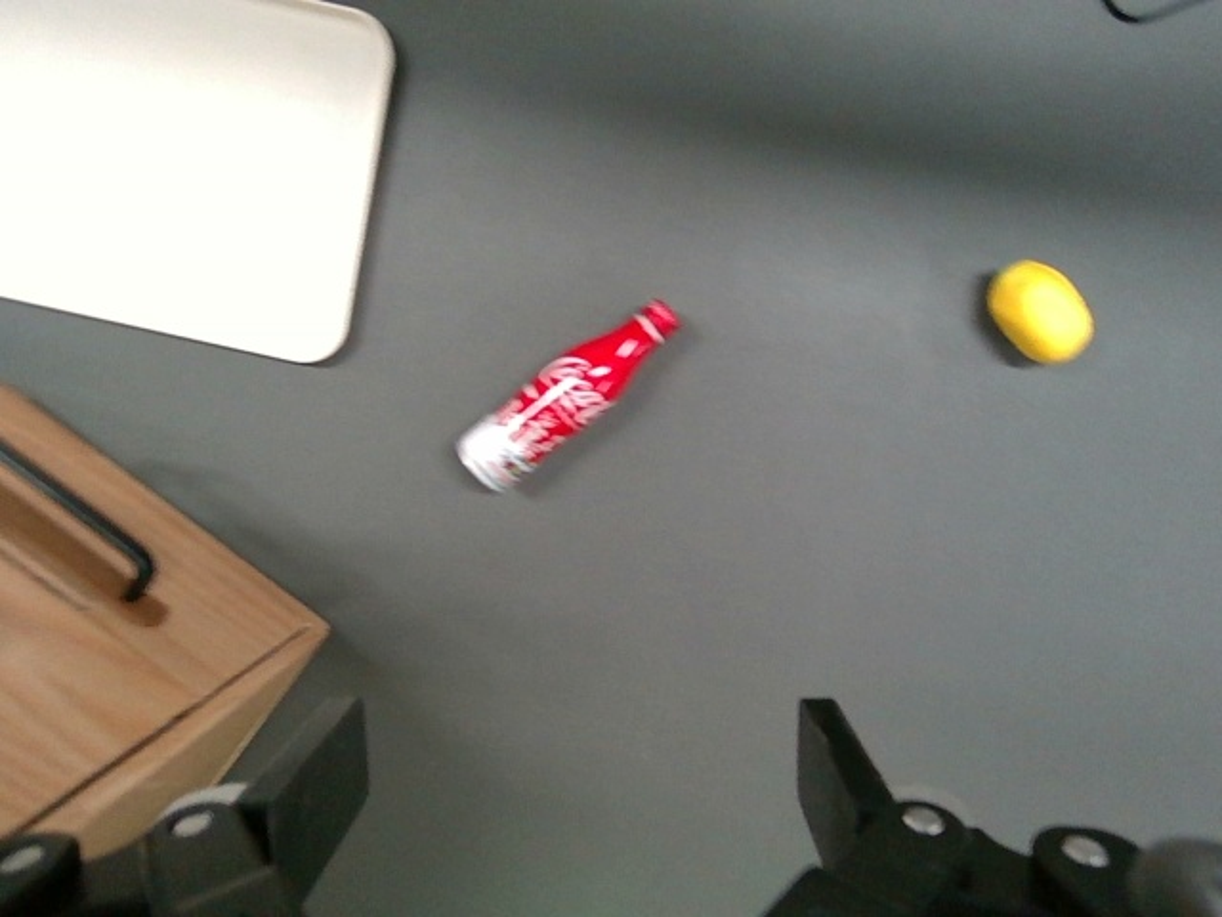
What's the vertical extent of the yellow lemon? 0.039 metres
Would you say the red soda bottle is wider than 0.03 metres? yes
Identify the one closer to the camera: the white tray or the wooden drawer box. the wooden drawer box
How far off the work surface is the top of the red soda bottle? 0.044 metres
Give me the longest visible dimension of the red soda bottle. 0.194 metres
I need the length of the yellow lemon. 0.084 metres
